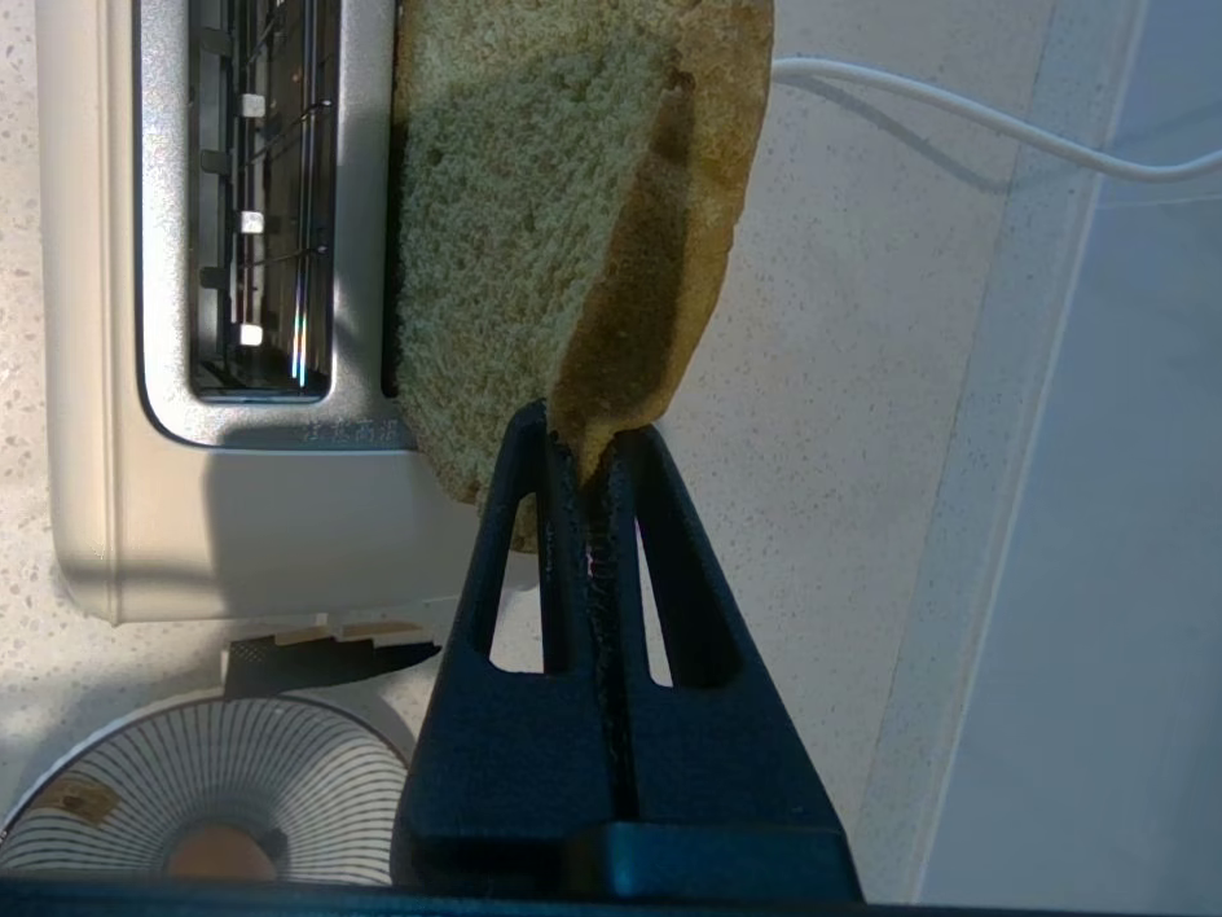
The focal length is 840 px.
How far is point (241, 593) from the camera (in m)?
0.186
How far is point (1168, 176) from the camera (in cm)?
37.4
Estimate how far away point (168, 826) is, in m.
0.342
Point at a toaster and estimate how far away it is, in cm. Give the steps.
Pixel: (250, 503)
Edges: (45, 312), (384, 302)
Size in pixels = sqrt((384 - 45)^2 + (312 - 302)^2) = 339 px
True size ≈ 6.7 cm
Depth = focal length * true size / size in pixels = 840 * 6.7 / 339 = 16.6 cm
